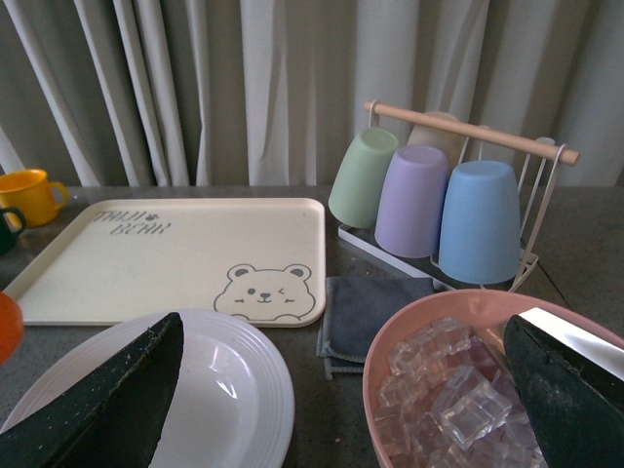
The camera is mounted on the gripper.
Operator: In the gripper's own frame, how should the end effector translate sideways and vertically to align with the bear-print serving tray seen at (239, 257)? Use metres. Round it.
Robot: 0.11 metres to the left; 0.21 metres down
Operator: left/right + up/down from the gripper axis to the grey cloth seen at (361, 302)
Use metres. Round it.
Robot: 0.04 metres to the right; 0.21 metres down
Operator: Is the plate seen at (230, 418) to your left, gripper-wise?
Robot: Yes
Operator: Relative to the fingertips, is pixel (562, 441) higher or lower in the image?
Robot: Lower
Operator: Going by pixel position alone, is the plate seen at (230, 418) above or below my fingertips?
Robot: Below
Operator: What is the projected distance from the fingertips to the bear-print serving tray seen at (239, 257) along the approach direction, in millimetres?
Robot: 358 millimetres
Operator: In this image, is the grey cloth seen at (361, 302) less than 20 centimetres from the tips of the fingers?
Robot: No
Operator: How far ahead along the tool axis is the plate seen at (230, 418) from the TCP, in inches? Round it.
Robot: 5 inches
